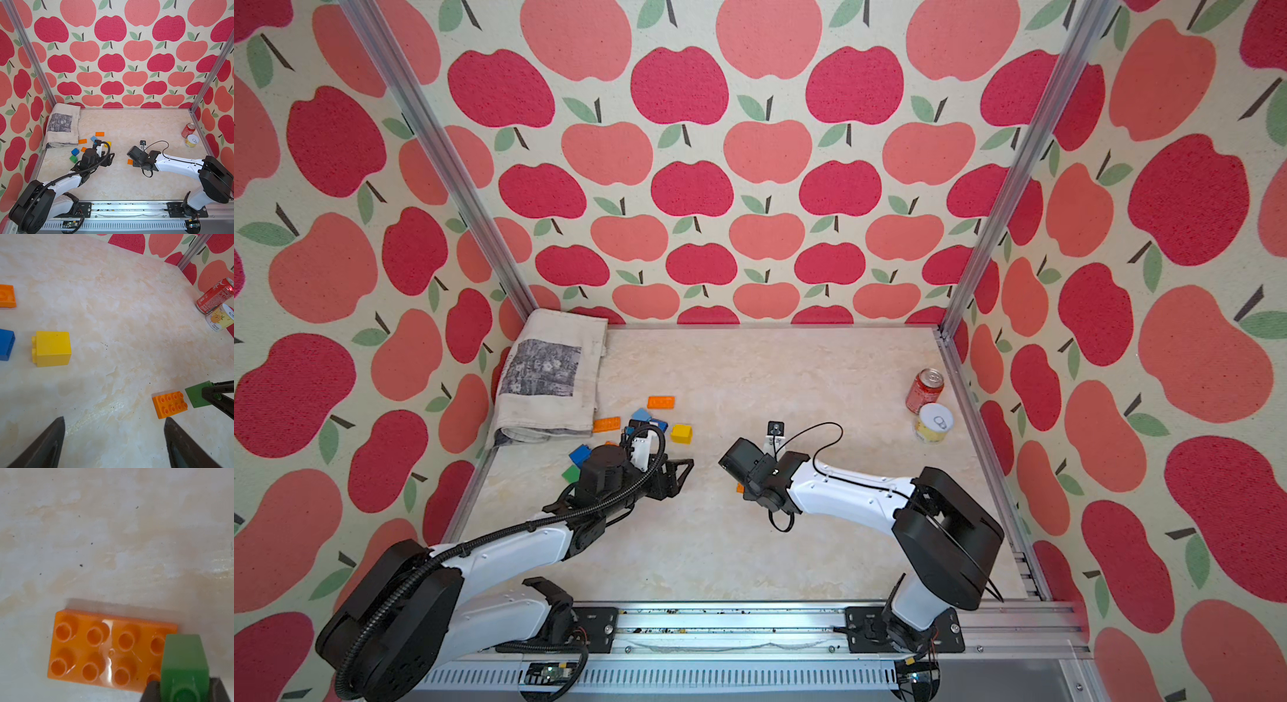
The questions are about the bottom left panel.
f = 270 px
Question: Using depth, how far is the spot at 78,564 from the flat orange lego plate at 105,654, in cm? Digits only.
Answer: 4.9

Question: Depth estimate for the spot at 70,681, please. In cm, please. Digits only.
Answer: 15.7

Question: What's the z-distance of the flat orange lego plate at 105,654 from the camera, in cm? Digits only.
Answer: 15.1

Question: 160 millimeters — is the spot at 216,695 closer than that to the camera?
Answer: yes

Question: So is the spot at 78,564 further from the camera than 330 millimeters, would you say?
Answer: no

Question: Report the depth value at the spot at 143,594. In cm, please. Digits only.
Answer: 15.3

